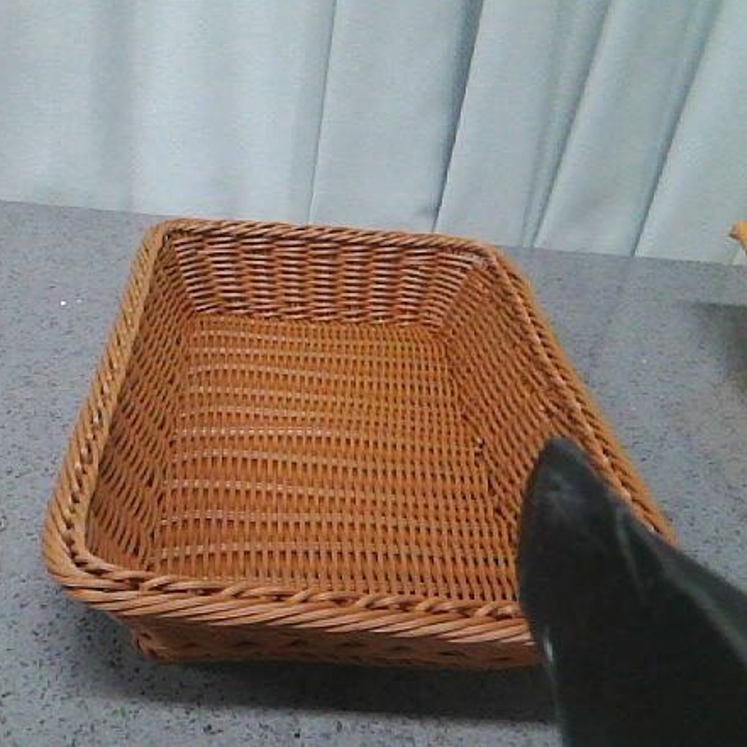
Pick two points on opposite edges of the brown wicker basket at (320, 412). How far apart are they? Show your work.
True span ~ 24.1 cm
Edge pixels: (74, 437), (621, 450)
Apparent span = sqrt((621 - 74)**2 + (450 - 437)**2) = 547 px
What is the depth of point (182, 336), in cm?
52.2
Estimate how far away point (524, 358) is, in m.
0.459
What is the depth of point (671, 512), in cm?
44.6
